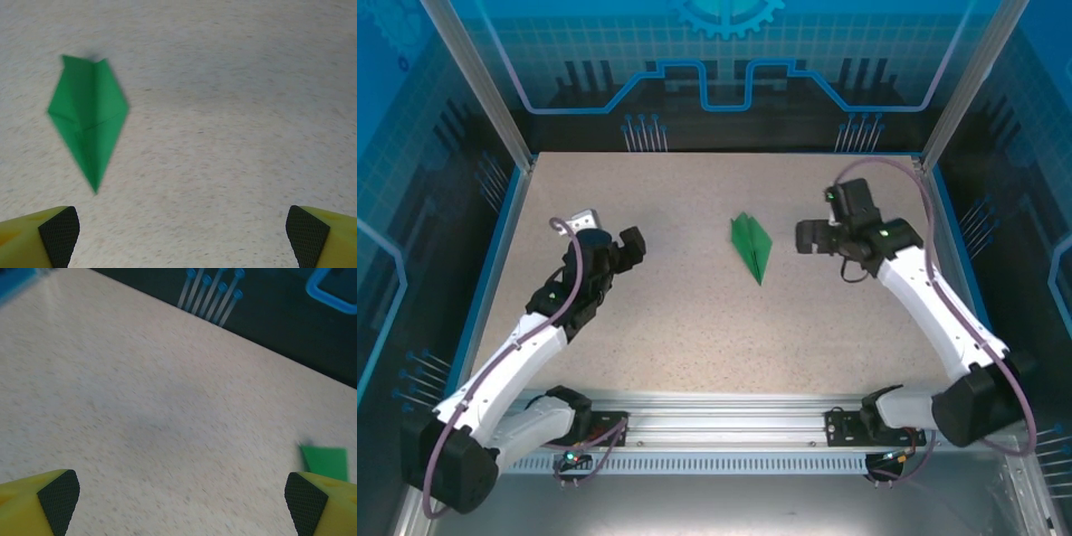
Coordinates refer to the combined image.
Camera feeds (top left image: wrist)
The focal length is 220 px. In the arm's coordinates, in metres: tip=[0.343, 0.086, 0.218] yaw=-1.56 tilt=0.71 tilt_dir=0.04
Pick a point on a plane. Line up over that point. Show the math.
Plane: at (89, 123)
Going straight down, the gripper lands at: (185, 200)
Gap right in the image ≈ -0.136 m
Gap up in the image ≈ 0.105 m
Image right, in the arm's axes = (cos(yaw), sin(yaw)) = (cos(-1.56), sin(-1.56)) = (0.011, -1.000)
Image up, in the arm's axes = (-sin(yaw), cos(yaw)) = (1.000, 0.011)
Move = gap right × image right + gap up × image up = -0.136 × (0.011, -1.000) + 0.105 × (1.000, 0.011) = (0.104, 0.137) m
Target = tip + move = (0.343, 0.086) + (0.104, 0.137) = (0.447, 0.223) m
Distance to move = √(0.104² + 0.137²) = 0.172 m
Lined up already (within 0.02 m)? 0.172 ≥ 0.02, so no
